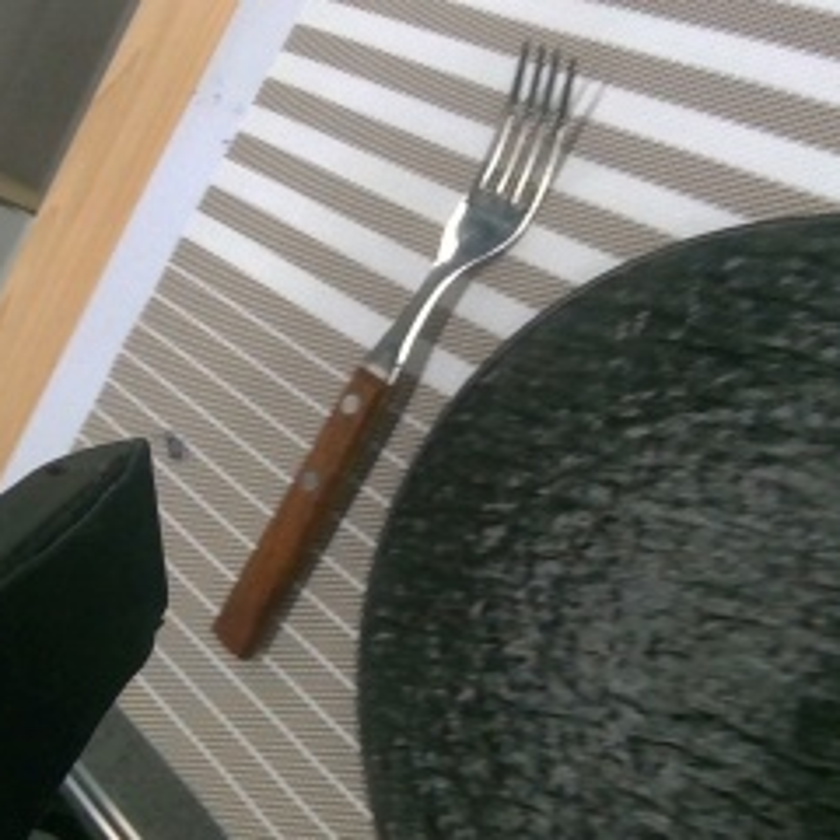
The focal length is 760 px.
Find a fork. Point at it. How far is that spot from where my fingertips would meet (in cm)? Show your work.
Where the fingertips would meet: at (514, 463), depth ≈ 11.2 cm
Fork: at (491, 215), depth ≈ 22.9 cm
Forward = object depth − fingertip depth = 22.9 − 11.2 = 11.7 cm
Right of the fingertips ≈ 0.4 cm
Down from the fingertips ≈ -6.8 cm
Distance = √(forward² + right² + down²) = √(11.7² + 0.4² + (-6.8)²) = 13.5 cm
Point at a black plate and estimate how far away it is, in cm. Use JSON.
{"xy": [649, 673], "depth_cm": 17.6}
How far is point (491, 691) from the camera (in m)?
0.186
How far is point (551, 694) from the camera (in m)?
0.182
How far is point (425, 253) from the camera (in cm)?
23.8
